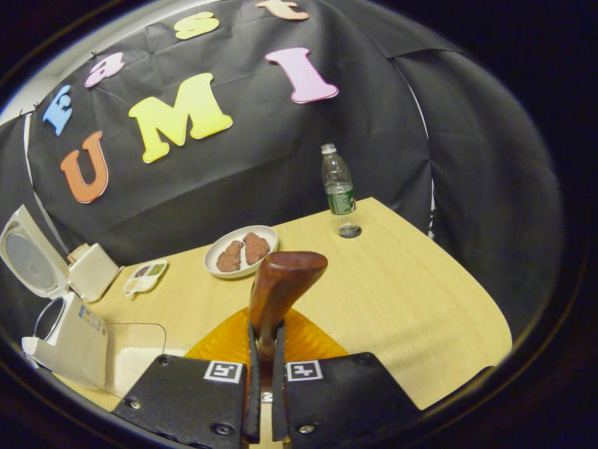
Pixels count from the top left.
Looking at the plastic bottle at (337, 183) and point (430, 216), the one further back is point (430, 216).
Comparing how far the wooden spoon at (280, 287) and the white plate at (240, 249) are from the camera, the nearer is the wooden spoon.
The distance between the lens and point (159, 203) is 576 millimeters.
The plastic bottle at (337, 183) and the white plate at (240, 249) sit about 296 millimeters from each other.
